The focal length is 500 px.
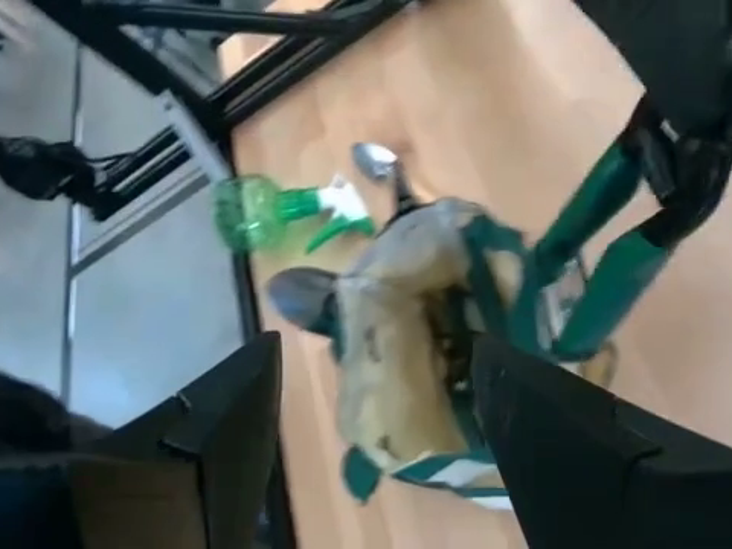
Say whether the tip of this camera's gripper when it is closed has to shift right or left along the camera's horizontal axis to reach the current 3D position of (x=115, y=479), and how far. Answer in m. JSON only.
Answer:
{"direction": "left", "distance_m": 0.025}

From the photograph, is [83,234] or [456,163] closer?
[456,163]

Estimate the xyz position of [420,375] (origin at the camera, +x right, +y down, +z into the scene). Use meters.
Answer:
(0.042, 0.080, 0.395)

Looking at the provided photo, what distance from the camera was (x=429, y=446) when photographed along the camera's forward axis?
0.362m

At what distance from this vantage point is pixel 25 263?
2.630 meters

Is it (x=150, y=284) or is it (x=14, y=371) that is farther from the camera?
(x=14, y=371)

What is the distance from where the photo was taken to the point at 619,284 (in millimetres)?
162

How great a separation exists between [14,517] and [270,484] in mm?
499

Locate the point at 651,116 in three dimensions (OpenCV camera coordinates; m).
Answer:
(0.082, -0.045, 0.146)

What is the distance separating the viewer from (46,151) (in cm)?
68.3

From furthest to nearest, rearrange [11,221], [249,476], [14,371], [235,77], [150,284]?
[11,221], [14,371], [150,284], [235,77], [249,476]

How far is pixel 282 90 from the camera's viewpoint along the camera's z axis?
2.185 feet

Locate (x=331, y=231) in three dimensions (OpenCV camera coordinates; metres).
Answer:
(-0.037, -0.046, 0.520)

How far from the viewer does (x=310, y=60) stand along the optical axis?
63.8 centimetres

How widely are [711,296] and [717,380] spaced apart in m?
0.059

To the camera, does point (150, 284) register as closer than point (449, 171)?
No

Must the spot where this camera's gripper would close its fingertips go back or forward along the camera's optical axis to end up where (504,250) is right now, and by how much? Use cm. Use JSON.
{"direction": "forward", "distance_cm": 19.8}

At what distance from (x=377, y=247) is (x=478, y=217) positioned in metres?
0.073

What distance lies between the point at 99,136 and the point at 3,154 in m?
2.296

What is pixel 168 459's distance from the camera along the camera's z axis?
5.5cm

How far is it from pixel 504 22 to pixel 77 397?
2.203m

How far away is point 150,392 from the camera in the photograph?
1.843 meters

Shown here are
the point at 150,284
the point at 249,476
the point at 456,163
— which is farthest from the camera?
the point at 150,284

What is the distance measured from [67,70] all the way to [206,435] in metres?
3.880

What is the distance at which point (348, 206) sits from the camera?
1.724 ft

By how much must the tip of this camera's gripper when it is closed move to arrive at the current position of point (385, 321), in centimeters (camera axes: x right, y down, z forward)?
(1.0, 1.7, 26.7)

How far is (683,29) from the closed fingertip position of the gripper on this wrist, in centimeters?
10.8
